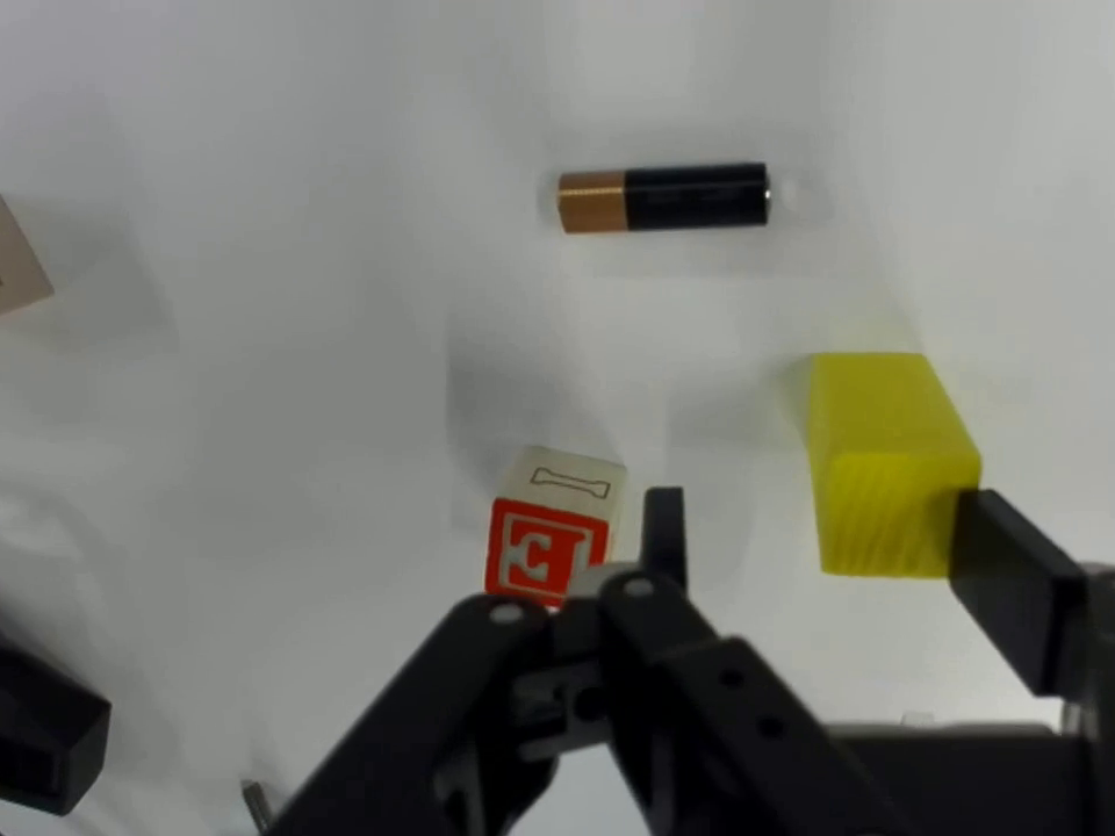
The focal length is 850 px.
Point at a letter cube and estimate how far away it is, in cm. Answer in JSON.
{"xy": [551, 510], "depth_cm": 20.2}
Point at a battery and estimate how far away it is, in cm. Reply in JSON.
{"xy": [680, 196], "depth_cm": 18.5}
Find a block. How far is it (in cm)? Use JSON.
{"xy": [892, 510], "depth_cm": 16.3}
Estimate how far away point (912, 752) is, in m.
0.093
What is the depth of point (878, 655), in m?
0.250
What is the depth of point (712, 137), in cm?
19.1
